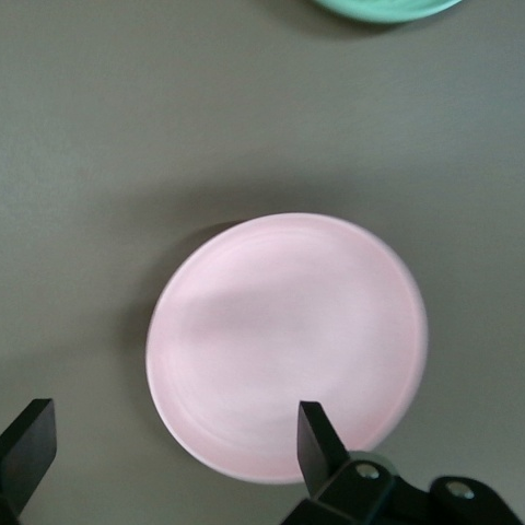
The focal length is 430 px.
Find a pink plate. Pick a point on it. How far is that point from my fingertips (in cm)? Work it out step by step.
Where the fingertips would meet: at (175, 427), depth ≈ 16.4 cm
Pink plate: at (288, 343), depth ≈ 32.8 cm
Ahead = object depth − fingertip depth = 32.8 − 16.4 = 16.4 cm
Right of the fingertips ≈ 7.7 cm
Down from the fingertips ≈ -0.3 cm
Total distance = √(ahead² + right² + down²) = √(16.4² + 7.7² + (-0.3)²) = 18.1 cm
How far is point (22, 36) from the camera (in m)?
0.265
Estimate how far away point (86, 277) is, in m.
0.298
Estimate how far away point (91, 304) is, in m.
0.302
